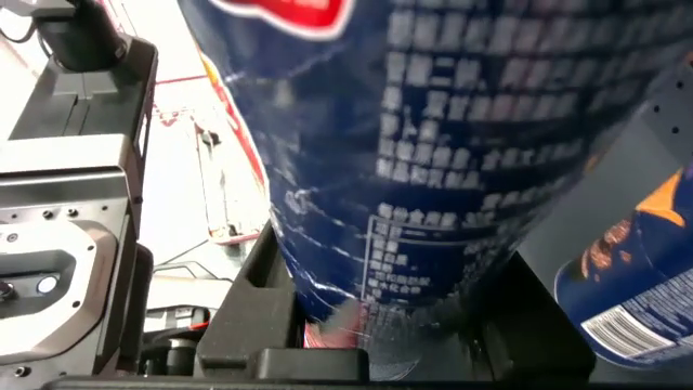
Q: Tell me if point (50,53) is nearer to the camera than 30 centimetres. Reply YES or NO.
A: NO
